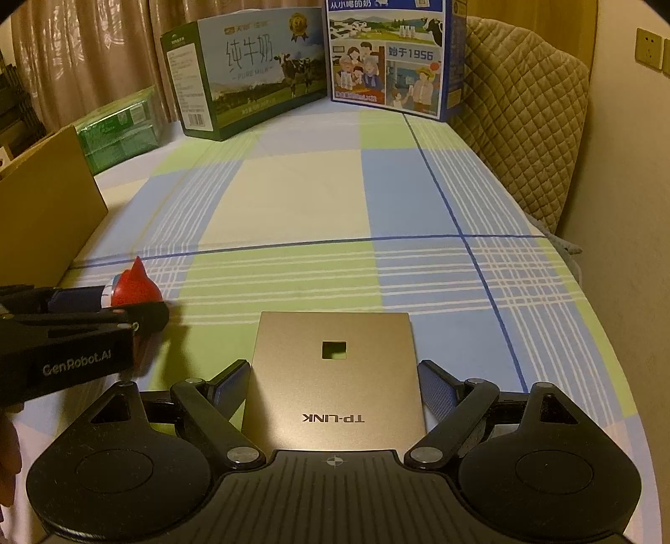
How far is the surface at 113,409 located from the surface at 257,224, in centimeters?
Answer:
22.1 centimeters.
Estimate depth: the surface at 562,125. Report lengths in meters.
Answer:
0.485 meters.
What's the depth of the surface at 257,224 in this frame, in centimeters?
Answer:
26.9 centimeters.
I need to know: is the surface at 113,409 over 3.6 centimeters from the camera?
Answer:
Yep.
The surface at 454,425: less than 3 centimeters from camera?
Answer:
Nope.
